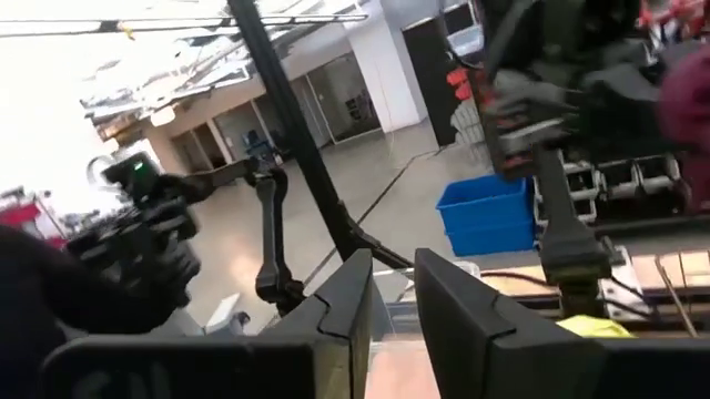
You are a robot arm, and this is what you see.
The straight-line distance between the surface at 464,288 and the surface at 495,249 is 245.9 cm.
The straight-line distance between the surface at 378,39 and the surface at 554,91 is 514.2 cm.
The straight-line distance between the surface at 590,156 and the surface at 588,154 is 0.2 cm.
The surface at 469,151 is more remote from the camera than the surface at 588,154 by 259.3 cm.
Depth-wise, of the surface at 464,288 and the surface at 590,156, the nearer is the surface at 464,288.
Of the surface at 495,249 and the surface at 378,39, the more remote from the camera is the surface at 378,39.
Seen from the camera, the surface at 554,91 lies at a depth of 24.0 cm.
